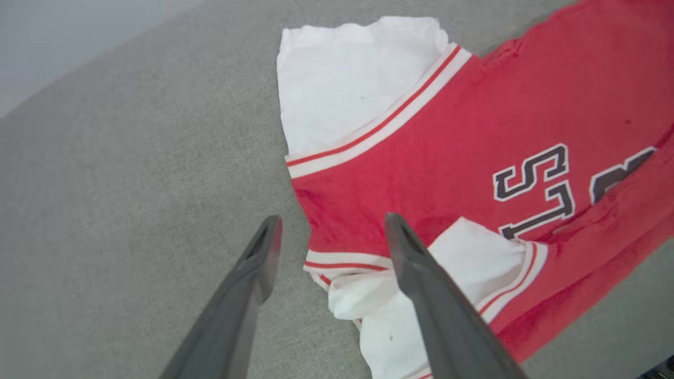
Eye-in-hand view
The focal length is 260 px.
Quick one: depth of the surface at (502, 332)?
I'd estimate 196 millimeters.
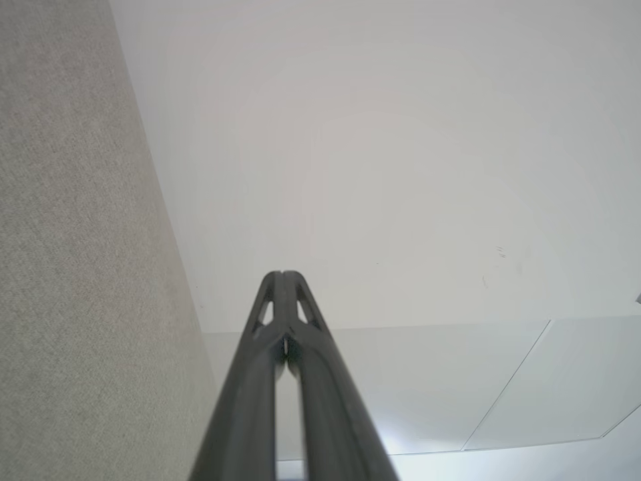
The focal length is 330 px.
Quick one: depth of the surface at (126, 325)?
I'd estimate 237 millimeters.
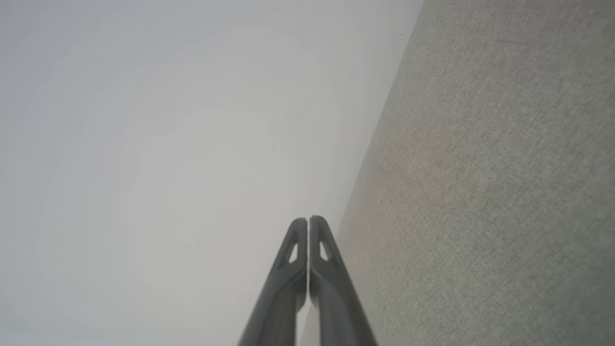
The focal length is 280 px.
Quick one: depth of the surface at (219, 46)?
I'd estimate 466 millimeters.
